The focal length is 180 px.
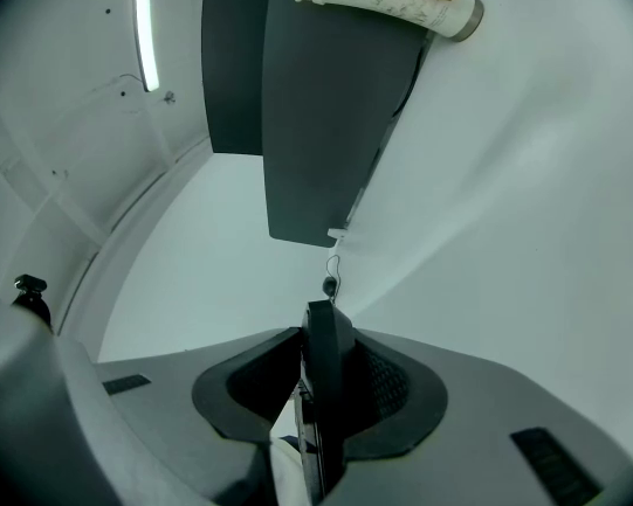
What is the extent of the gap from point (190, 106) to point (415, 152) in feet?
12.46

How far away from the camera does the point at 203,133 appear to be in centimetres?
271.3

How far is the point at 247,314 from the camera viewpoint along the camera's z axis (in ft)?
4.16

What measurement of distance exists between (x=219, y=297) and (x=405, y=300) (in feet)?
4.74

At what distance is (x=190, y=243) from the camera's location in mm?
1520

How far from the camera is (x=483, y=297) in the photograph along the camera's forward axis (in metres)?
0.09

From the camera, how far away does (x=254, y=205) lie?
1.84 metres

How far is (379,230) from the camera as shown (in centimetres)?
29.5

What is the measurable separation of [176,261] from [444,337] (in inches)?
74.80

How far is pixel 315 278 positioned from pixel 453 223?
1373mm

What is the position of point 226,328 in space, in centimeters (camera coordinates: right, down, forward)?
(-66.4, 56.3, 119.5)

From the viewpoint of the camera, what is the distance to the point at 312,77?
210 mm

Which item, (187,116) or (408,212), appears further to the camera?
(187,116)

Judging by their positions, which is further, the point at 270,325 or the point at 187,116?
the point at 187,116

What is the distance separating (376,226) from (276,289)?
3.978 ft

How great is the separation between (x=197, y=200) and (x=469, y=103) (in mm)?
2357

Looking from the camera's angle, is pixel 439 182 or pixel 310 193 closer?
pixel 439 182

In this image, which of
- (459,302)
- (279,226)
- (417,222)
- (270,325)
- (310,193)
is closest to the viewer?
(459,302)

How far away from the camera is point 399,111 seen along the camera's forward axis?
24.8cm

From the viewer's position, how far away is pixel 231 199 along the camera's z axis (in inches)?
73.47

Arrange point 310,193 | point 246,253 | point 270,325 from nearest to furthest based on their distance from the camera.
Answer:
point 310,193, point 270,325, point 246,253

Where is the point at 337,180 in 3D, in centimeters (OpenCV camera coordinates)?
(4.9, -17.1, 39.3)

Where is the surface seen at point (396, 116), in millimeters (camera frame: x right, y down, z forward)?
(150, -261, 263)
